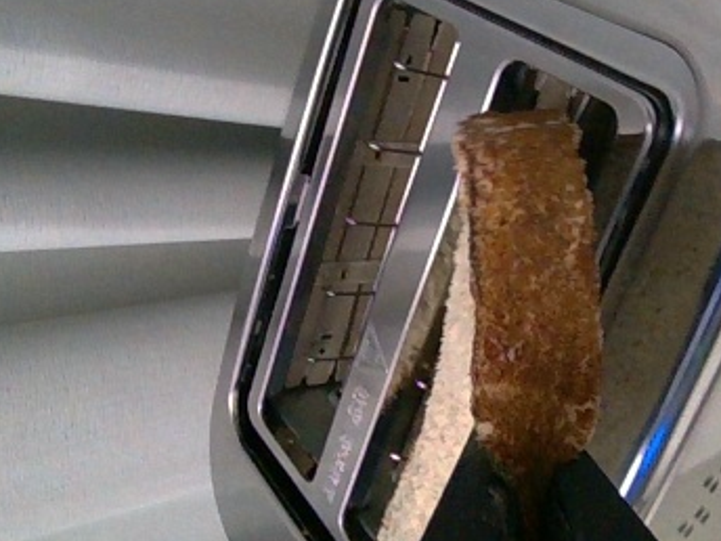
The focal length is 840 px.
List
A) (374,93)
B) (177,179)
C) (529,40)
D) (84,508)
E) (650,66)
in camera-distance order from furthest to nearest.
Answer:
1. (84,508)
2. (177,179)
3. (374,93)
4. (529,40)
5. (650,66)

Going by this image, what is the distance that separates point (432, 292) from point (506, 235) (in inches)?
4.43

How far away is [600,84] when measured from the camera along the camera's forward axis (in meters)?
0.159

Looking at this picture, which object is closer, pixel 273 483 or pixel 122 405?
pixel 273 483

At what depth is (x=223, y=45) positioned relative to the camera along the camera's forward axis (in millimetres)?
304

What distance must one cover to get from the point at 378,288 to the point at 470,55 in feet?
0.215

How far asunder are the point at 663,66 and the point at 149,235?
21.3 centimetres

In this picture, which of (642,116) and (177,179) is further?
(177,179)

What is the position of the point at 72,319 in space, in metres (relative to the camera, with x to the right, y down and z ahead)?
(-0.109, 0.019, 0.328)

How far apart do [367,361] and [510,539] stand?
5.85 inches

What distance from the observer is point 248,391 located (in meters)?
0.282

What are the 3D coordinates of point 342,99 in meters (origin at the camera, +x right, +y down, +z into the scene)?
(-0.005, -0.047, 0.228)

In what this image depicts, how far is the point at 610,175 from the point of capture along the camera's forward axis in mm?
157

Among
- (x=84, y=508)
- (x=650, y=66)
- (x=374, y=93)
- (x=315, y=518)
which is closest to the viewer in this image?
(x=650, y=66)

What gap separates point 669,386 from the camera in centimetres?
15.2

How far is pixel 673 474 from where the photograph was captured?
0.536 ft

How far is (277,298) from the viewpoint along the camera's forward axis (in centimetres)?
26.3

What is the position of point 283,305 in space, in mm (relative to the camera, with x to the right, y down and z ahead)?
(-23, 10, 258)

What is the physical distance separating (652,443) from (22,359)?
0.783 feet

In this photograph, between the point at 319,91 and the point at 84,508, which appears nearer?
the point at 319,91

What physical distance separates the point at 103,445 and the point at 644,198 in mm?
251

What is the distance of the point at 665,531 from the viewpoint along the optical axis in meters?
0.176

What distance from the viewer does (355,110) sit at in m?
0.227
